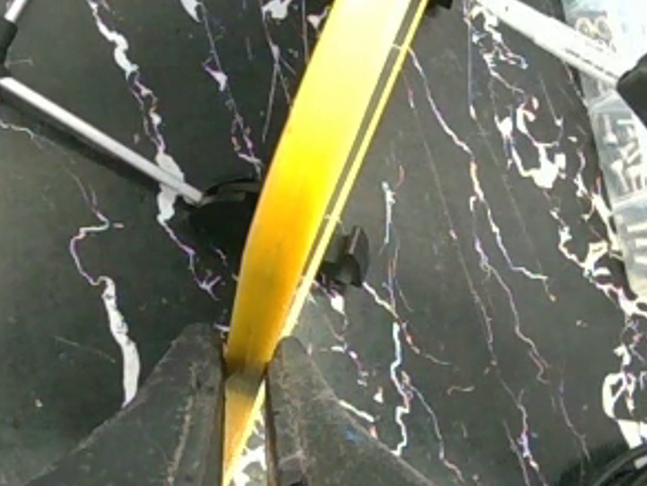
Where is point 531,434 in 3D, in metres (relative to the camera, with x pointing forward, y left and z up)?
(0.426, -0.090, -0.084)

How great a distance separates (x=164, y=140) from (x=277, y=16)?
8.2 centimetres

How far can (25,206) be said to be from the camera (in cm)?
34.4

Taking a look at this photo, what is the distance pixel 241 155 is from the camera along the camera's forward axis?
1.284ft

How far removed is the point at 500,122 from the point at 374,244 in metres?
0.098

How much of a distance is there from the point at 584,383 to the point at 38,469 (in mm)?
250

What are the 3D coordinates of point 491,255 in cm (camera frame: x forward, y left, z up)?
(44.0, -7.5, -0.5)

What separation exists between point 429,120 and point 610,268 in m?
0.117

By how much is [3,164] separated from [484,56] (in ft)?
0.782

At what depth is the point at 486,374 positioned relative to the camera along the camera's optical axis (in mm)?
422

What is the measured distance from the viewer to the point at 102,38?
14.72 inches

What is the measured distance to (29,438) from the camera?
0.326 meters

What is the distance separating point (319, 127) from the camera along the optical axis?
0.089 m

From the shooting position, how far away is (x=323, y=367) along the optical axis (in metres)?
0.386

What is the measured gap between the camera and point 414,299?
16.29 inches

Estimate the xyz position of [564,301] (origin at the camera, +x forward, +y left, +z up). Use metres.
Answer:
(0.453, -0.111, -0.027)

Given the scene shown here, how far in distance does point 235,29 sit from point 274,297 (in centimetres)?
30.9

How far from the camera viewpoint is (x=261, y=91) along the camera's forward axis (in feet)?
1.321
